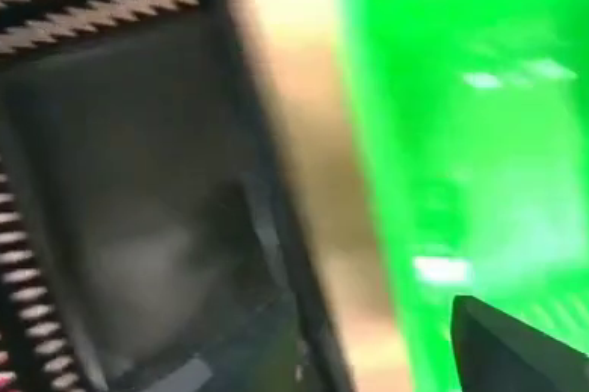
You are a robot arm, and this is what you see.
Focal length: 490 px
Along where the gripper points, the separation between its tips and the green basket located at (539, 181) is 13.4 cm.
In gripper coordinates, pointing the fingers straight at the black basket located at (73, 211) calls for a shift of 15.6 cm to the left and 2.8 cm down.
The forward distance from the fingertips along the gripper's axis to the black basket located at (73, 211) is 16.4 cm.
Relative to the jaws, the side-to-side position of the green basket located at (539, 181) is 9.0 cm to the right.
